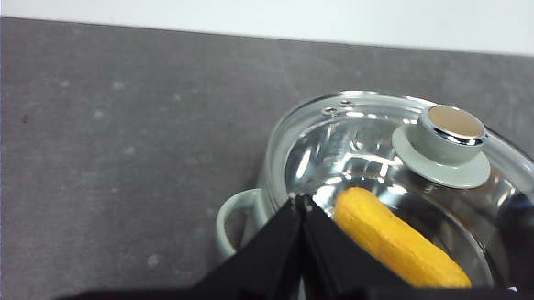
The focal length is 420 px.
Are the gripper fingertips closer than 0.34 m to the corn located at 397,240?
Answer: yes
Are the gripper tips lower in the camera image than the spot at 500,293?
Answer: No.
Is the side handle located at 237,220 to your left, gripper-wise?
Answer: yes
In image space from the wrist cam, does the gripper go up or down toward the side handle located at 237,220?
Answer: Nudge it down.
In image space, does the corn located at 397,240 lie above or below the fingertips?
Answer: In the image, the corn located at 397,240 is below the fingertips.
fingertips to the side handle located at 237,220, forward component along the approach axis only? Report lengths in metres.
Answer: Around 0.248 m to go.
